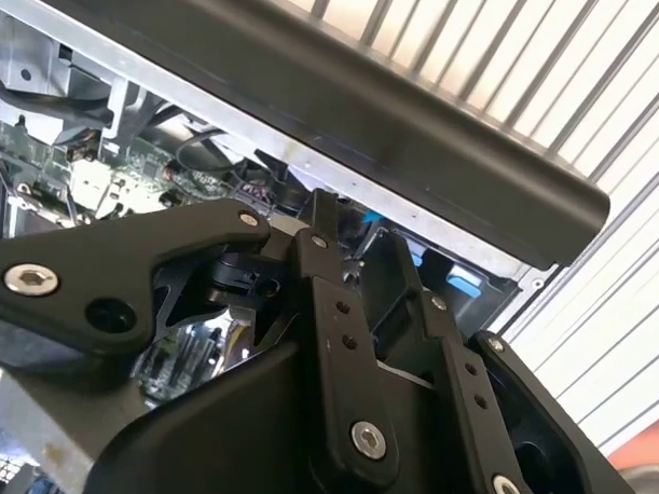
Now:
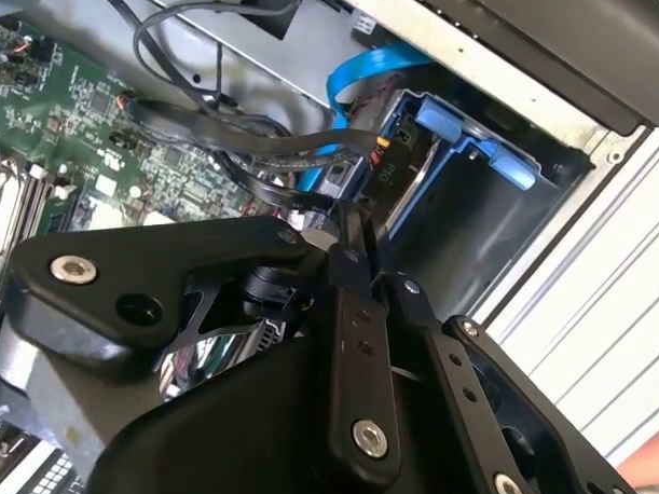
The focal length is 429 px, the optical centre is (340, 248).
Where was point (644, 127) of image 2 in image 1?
[557, 265]
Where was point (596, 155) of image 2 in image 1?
[523, 282]
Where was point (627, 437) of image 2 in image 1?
[620, 429]
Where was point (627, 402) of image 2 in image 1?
[619, 401]
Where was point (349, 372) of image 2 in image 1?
on the gripper
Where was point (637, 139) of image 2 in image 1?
[553, 273]
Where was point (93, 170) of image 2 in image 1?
hidden
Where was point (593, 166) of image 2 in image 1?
[521, 289]
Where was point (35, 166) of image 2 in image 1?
hidden
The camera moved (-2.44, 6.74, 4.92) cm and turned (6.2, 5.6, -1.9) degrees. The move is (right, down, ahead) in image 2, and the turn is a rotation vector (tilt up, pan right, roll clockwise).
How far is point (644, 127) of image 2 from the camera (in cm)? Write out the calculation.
In image 1: (557, 265)
Lens distortion: small
With the camera's turn undone = (557, 265) rotated by (-6.2, -5.6, 1.9) degrees = (507, 316)
Parallax in y = 316 - 127 = 189 px
Pixels from centre = 316 - 248 = 68 px
Depth = (focal length * move down - pixels from centre * move ahead) / parallax = (429 * 6.74 - 68 * 4.92) / 189 = (2891.46 - 334.56) / 189 = 2556.9 / 189 = 13.5 cm
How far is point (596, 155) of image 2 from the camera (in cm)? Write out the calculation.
In image 1: (523, 282)
Lens distortion: small
With the camera's turn undone = (523, 282) rotated by (-6.2, -5.6, 1.9) degrees = (476, 333)
Parallax in y = 333 - 155 = 178 px
Pixels from centre = 333 - 248 = 85 px
Depth = (focal length * move down - pixels from centre * move ahead) / parallax = (429 * 6.74 - 85 * 4.92) / 178 = (2891.46 - 418.2) / 178 = 2473.26 / 178 = 13.9 cm
